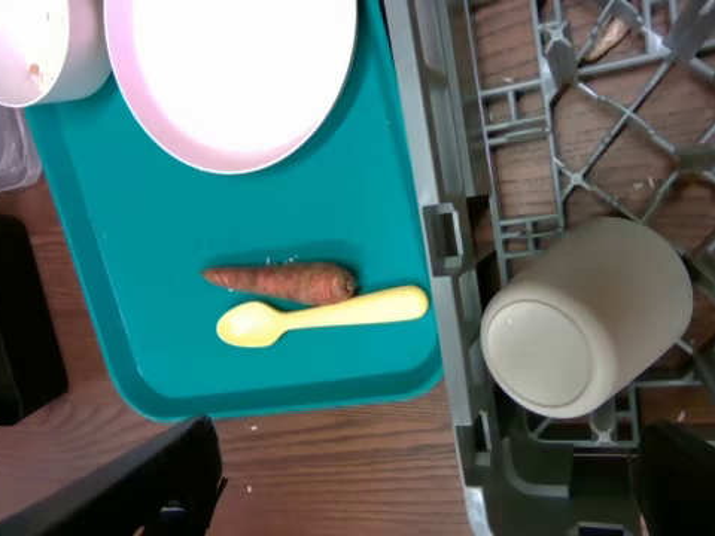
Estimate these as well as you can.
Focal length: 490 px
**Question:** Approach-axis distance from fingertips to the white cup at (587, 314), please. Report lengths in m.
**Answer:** About 0.07 metres

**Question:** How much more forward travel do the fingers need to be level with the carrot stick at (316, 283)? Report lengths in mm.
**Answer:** About 199 millimetres

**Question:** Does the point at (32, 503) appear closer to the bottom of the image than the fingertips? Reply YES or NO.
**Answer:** YES

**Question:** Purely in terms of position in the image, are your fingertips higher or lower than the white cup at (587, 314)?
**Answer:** Lower

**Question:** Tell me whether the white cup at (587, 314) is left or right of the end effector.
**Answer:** Right

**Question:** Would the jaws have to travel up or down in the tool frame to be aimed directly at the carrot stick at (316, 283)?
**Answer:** Down

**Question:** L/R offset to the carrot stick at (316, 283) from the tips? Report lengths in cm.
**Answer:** 7 centimetres left

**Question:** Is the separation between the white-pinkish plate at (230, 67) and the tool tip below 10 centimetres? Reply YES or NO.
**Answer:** NO

